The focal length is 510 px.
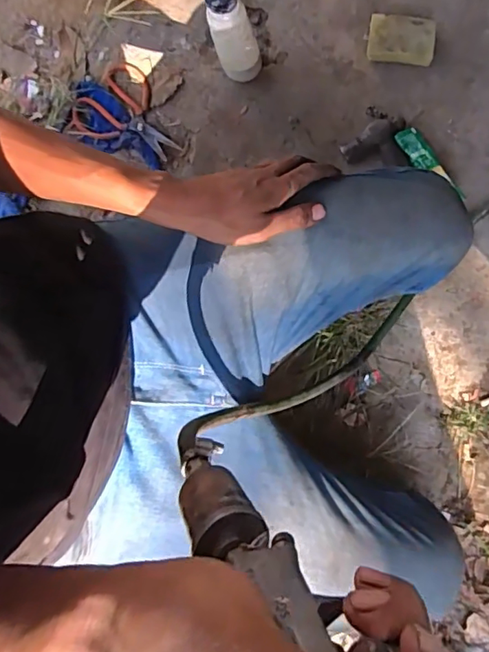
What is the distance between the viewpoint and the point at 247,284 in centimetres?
51.4

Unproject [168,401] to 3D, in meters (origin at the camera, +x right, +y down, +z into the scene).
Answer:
(-0.066, 0.065, 0.529)

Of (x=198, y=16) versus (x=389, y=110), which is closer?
(x=389, y=110)

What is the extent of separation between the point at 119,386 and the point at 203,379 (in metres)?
0.077

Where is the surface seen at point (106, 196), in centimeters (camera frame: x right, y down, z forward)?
(-11.6, -11.9, 47.2)

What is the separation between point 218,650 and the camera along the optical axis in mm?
188

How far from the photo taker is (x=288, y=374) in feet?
2.507

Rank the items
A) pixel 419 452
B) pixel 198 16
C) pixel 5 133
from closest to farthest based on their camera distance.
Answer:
pixel 5 133 → pixel 419 452 → pixel 198 16

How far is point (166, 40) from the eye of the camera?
2.785 feet

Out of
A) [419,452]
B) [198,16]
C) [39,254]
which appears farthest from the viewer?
[198,16]

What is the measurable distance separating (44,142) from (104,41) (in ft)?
1.734

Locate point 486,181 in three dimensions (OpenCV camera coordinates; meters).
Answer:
(0.370, -0.222, 0.709)

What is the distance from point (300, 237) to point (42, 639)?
355 mm

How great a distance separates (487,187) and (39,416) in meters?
0.646

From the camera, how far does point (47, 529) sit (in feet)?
1.580

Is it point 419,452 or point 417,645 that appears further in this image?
point 419,452

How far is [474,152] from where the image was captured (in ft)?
2.355

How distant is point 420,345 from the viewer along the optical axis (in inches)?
28.10

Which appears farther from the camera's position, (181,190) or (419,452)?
(419,452)

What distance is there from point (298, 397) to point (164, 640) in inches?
15.34

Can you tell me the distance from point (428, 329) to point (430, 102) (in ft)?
1.188

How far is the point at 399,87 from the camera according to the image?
0.748 metres

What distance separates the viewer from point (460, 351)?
70.3cm
